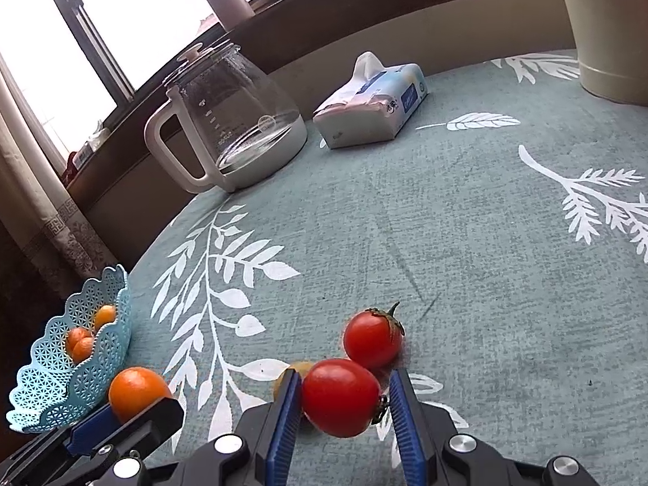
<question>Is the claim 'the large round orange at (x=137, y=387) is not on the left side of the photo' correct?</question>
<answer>no</answer>
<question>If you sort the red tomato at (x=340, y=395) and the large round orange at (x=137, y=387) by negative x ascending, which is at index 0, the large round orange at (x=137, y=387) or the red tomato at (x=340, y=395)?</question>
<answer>the red tomato</answer>
